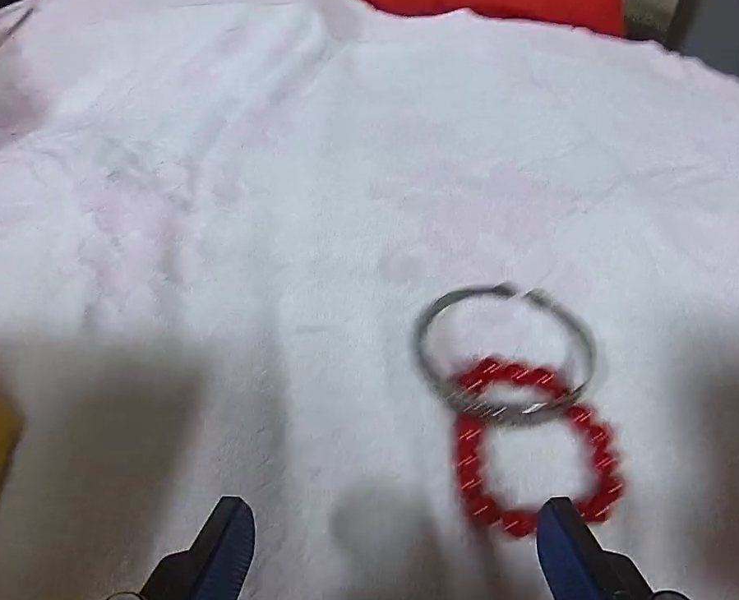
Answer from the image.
Q: Looking from the camera, how much further away is pixel 72,40 than pixel 66,127?
A: 0.053 m
Q: What distance is pixel 280,228 from the camera at?
A: 0.221 m
Q: Any idea how far pixel 72,40 is from pixel 374,454?
A: 0.499 m
Q: depth from camera for pixel 641,66
A: 0.440 m
Q: Between pixel 374,454 and pixel 424,265, which is at greater depth?
A: pixel 424,265
Q: What's the range from the camera to pixel 501,191?
A: 0.236 m
